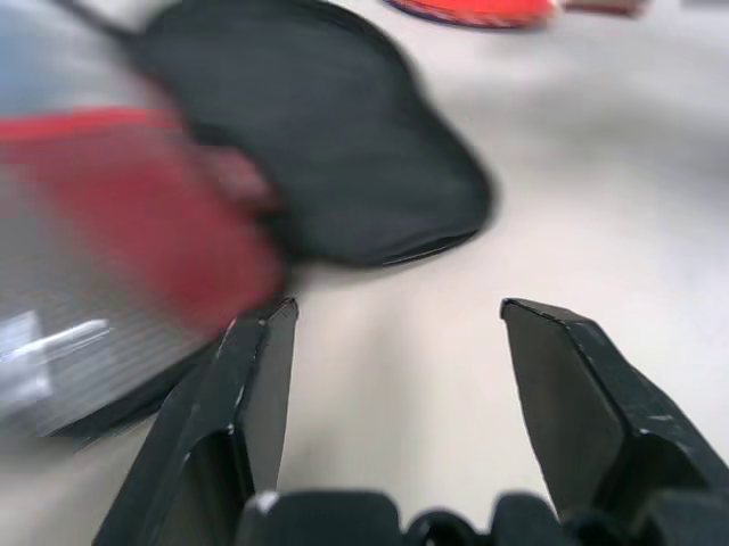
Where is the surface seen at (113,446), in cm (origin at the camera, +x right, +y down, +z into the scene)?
(-7.5, 5.0, 13.1)

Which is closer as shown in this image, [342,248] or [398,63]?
[342,248]

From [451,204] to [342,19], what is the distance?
0.205m

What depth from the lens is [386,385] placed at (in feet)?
0.509

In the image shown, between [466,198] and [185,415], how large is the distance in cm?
18.6

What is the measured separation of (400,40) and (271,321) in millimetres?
326

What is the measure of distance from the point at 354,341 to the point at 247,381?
104mm

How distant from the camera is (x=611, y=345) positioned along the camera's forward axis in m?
0.073

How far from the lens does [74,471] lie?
0.419 ft

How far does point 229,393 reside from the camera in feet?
0.208

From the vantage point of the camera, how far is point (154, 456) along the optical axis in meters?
0.058

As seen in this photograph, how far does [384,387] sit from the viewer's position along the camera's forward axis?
0.507ft

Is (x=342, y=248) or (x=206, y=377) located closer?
(x=206, y=377)

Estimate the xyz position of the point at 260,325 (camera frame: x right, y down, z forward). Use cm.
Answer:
(-1.8, 0.8, 7.6)

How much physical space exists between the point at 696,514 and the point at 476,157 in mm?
212

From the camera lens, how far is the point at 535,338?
88 mm

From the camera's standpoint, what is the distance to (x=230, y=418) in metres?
0.060

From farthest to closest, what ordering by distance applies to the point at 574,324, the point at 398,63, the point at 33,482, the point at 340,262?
the point at 398,63 → the point at 340,262 → the point at 33,482 → the point at 574,324

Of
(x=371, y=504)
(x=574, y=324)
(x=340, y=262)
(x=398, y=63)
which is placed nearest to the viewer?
(x=371, y=504)

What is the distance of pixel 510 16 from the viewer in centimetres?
37.4

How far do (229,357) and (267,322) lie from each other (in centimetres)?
1.1

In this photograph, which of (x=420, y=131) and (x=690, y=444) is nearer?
(x=690, y=444)

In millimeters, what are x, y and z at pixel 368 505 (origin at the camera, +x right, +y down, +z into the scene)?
(0, 29, 57)
